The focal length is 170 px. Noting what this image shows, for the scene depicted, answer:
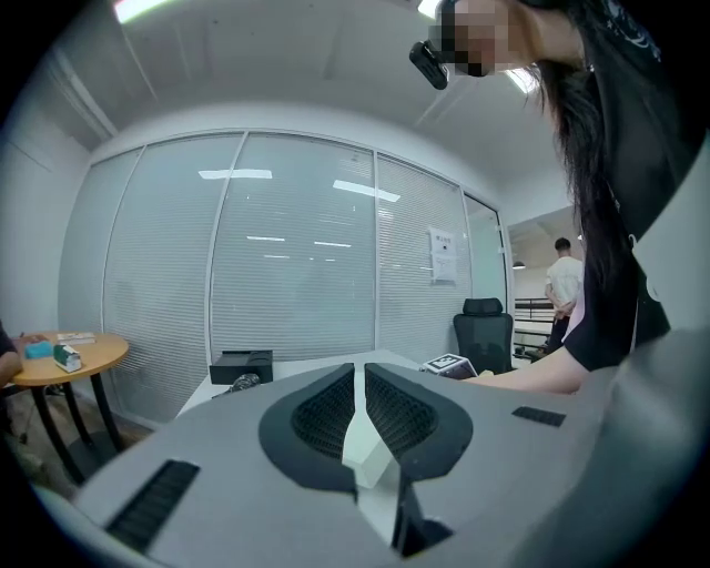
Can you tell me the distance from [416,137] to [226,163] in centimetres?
176.8

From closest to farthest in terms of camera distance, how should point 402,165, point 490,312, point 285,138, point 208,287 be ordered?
point 208,287 < point 285,138 < point 490,312 < point 402,165

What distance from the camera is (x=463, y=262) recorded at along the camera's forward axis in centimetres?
143.4

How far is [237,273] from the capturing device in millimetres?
854

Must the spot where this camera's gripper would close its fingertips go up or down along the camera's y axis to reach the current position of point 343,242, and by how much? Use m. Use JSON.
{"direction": "up", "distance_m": 0.327}

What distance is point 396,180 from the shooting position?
1.239 meters

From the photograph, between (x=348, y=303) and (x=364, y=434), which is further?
(x=348, y=303)

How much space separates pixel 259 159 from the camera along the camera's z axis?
90.8 centimetres

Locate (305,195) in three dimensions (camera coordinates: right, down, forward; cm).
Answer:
(-33.1, -58.4, 100.3)

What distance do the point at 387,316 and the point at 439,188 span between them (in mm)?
1339

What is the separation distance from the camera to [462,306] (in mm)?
1400

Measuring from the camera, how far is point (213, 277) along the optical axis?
2.632ft

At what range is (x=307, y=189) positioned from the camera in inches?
39.76

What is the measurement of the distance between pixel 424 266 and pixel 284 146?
140.4 cm

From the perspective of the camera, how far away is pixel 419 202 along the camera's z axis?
4.266 feet

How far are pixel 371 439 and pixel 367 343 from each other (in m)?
0.769

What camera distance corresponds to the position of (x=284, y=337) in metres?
0.917

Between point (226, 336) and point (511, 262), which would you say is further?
point (511, 262)

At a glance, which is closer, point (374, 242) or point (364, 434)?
point (364, 434)

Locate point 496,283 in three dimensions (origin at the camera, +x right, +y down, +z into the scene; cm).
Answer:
(169.6, -1.2, 168.0)

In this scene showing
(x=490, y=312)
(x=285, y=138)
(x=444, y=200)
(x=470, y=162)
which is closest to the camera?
(x=285, y=138)

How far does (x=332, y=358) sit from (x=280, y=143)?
5.010 feet

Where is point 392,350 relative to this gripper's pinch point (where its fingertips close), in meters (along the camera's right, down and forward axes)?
(0.250, 0.415, 1.026)

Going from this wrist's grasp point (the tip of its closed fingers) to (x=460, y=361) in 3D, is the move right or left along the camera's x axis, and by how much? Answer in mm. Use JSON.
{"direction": "right", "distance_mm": 168}

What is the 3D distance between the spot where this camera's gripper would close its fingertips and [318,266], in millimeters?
942

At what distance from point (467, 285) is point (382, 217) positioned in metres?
1.049

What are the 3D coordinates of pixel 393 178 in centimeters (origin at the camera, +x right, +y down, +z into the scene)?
(30.7, -87.9, 123.0)
